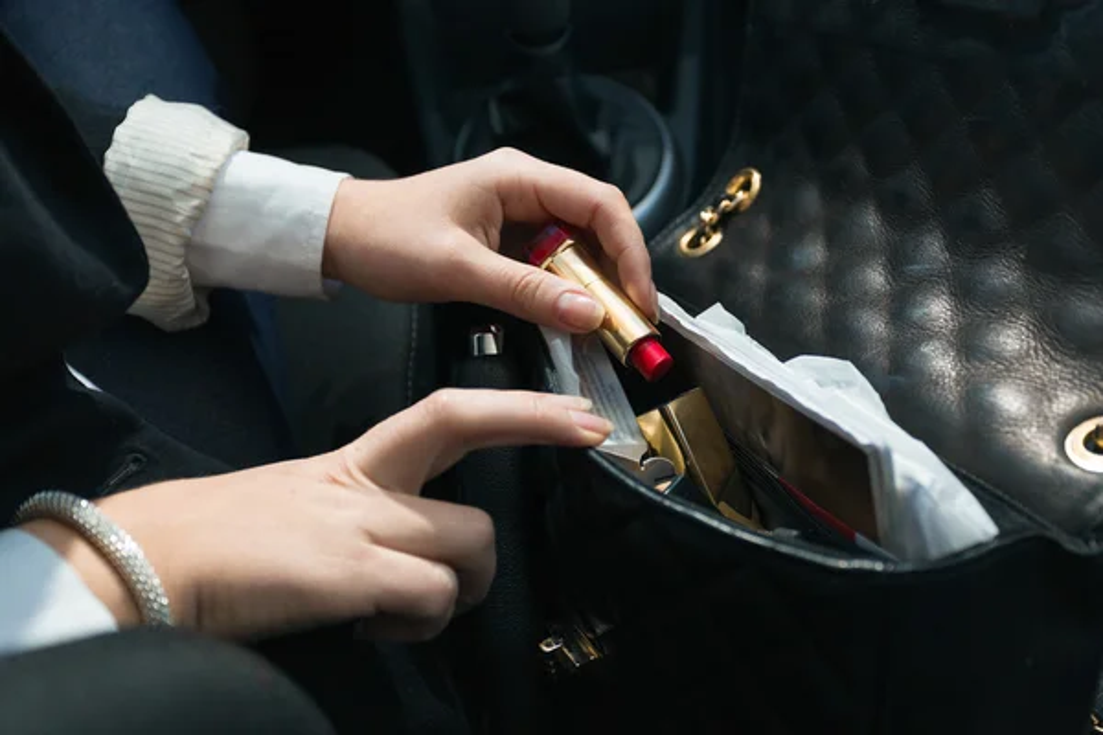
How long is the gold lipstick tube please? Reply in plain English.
6.8 cm, roughly.

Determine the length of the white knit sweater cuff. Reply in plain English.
My estimate is 9.4 cm.

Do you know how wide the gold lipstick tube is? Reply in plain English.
1.6 cm or so.

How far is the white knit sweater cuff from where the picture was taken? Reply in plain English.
It's about 64.8 cm away.

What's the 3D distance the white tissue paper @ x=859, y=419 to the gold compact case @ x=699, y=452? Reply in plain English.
Approximately 7.6 cm.

